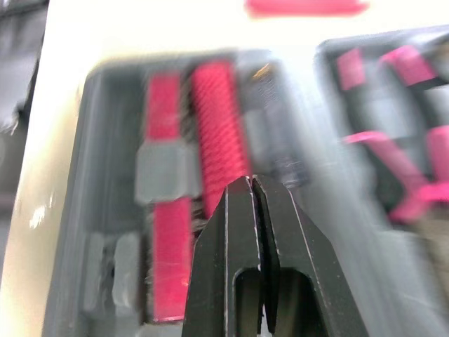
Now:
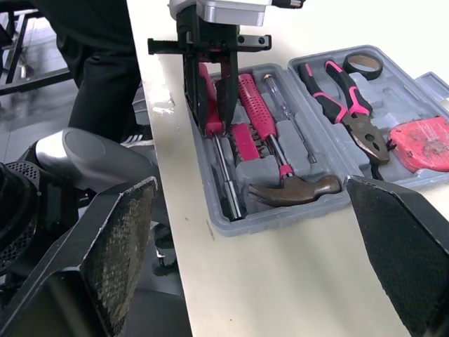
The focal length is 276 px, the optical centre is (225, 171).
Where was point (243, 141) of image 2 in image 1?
[167, 258]
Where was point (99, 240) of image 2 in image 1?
on the gripper
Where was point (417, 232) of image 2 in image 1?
on the gripper
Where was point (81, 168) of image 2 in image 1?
out of view
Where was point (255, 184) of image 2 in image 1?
out of view
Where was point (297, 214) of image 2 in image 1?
out of view
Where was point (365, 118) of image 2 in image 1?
out of view
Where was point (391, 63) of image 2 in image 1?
out of view
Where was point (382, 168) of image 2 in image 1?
out of view
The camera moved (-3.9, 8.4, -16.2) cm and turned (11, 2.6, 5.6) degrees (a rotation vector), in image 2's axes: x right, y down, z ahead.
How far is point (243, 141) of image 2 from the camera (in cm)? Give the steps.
In image 1: (167, 258)
Lens distortion: small
With the camera's turn undone = (167, 258) rotated by (-11, -2.6, -5.6) degrees = (160, 329)
Shift in y = 329 − 141 = 188 px
Pixels from centre = 329 − 171 = 158 px
Depth = (focal length × move down − pixels from centre × move ahead) / shift = (276 × 8.4 − 158 × (-16.2)) / 188 = (2318.4 − (-2559.6)) / 188 = 4878 / 188 = 25.9 cm
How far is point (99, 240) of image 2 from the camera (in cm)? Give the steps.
In image 1: it moves with the camera, so can't triangulate
Estimated depth ≈ 6.0 cm
